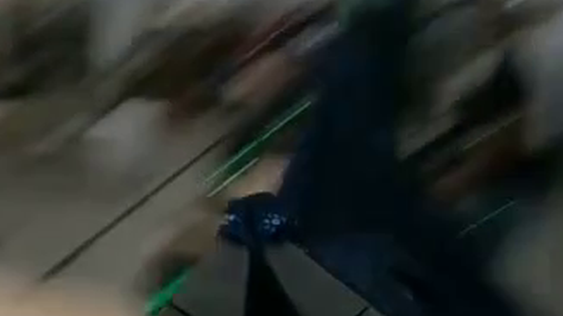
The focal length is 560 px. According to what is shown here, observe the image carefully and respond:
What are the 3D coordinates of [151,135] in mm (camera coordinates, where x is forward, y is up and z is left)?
(3827, 156, 917)

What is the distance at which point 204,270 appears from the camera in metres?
0.09

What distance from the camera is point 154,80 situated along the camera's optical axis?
3.80m

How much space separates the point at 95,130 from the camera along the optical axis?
3820 mm

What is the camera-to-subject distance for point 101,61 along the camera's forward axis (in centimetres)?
377.1

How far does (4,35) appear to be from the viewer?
3635 mm

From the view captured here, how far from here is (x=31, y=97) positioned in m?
3.74

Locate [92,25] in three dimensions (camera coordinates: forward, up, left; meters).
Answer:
(3.726, 0.917, 1.306)

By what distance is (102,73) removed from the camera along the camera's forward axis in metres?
3.78

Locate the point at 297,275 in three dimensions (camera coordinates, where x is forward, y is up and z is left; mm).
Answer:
(86, -18, -2)

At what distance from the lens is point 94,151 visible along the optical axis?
12.581 feet

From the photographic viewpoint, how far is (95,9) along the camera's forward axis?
370.9 cm
